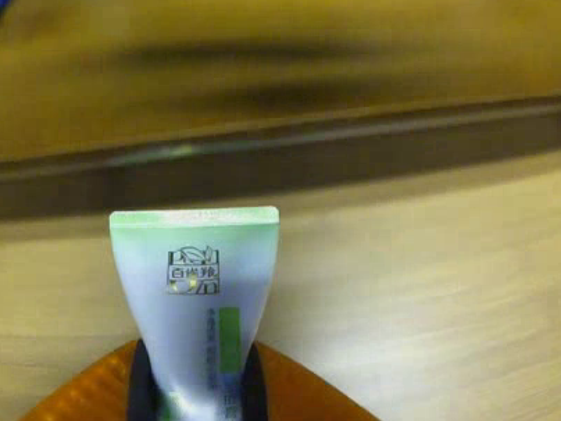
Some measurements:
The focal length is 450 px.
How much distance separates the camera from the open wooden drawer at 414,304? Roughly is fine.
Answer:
211 millimetres
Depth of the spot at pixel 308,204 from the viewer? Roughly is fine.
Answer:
228 millimetres
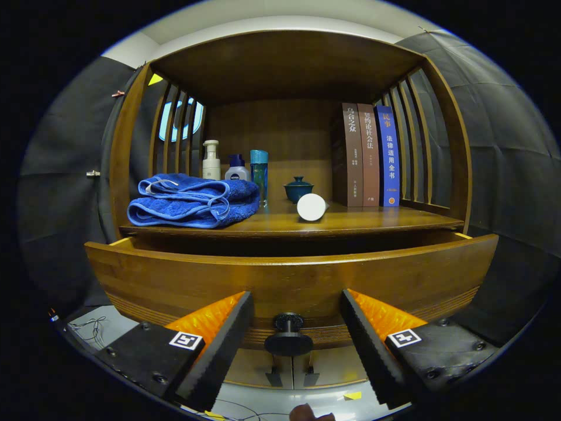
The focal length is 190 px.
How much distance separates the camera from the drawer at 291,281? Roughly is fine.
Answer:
134 millimetres
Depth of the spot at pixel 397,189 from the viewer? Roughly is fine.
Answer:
357 millimetres
